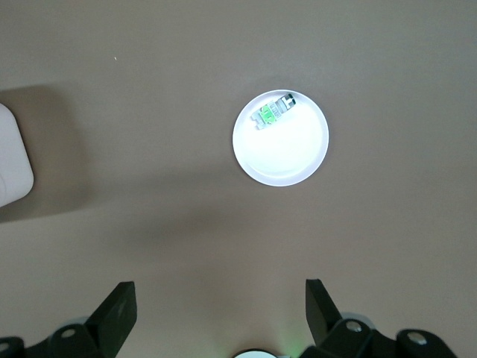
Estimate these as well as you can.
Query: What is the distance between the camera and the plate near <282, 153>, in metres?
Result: 0.578 m
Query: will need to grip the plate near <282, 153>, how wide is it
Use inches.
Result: 7.3 in
